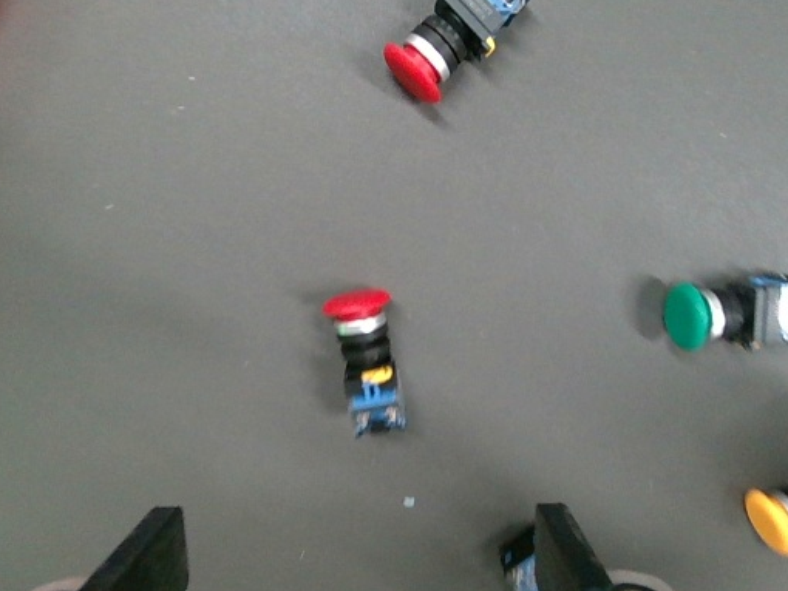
the red-capped button @ column 411, row 68 L/R of the jaws = right
required vertical end effector shift to the red-capped button @ column 411, row 68, wrist frame = 175 mm up
forward reach from the jaw tips to the red-capped button @ column 411, row 68 = 150 mm
